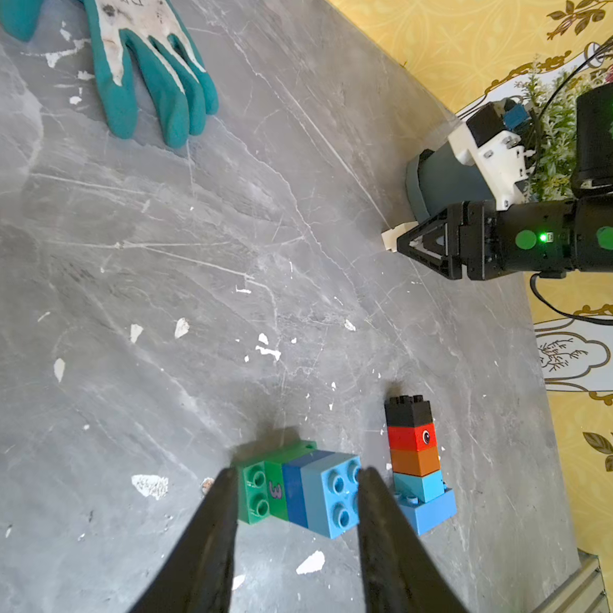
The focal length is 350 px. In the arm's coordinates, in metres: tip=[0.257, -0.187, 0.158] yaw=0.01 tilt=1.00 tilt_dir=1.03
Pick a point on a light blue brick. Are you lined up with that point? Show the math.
Light blue brick: at (425, 486)
Where the gripper would land, going straight down: (132, 452)
Gap right in the image ≈ 0.241 m
Gap up in the image ≈ -0.036 m
Image right, in the arm's axes = (cos(yaw), sin(yaw)) = (cos(0.01), sin(0.01)) = (1.000, 0.010)
Image up, in the arm's axes = (-sin(yaw), cos(yaw)) = (-0.010, 1.000)
Move = gap right · image right + gap up · image up = 0.241 · (1.000, 0.010) + (-0.036) · (-0.010, 1.000) = (0.241, -0.034) m
New position = tip + move = (0.257, -0.187) + (0.241, -0.034) = (0.498, -0.221) m
Length of the move = √(0.241² + (-0.034)²) = 0.243 m
Lined up (within 0.02 m)? 0.243 ≥ 0.02, so no
